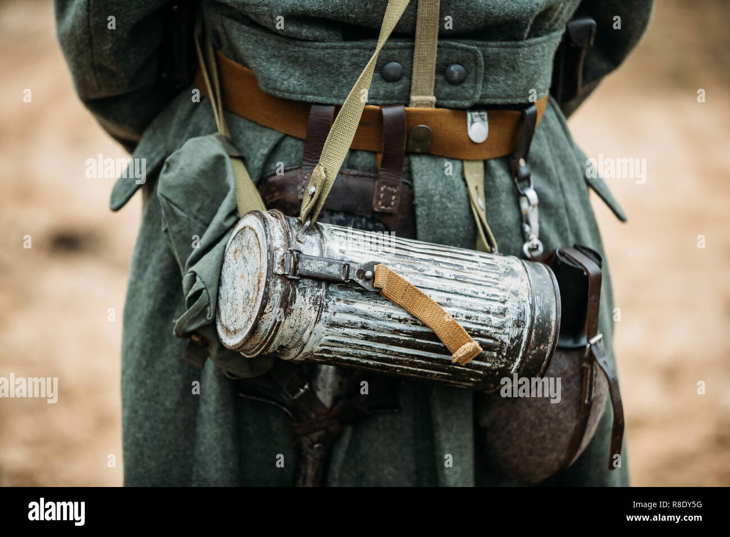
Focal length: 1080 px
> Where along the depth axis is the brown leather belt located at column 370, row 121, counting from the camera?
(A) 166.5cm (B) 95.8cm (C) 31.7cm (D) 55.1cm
B
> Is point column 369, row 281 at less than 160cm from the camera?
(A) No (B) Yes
B
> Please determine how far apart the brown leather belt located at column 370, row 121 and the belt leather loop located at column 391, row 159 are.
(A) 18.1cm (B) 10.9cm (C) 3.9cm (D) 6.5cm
C
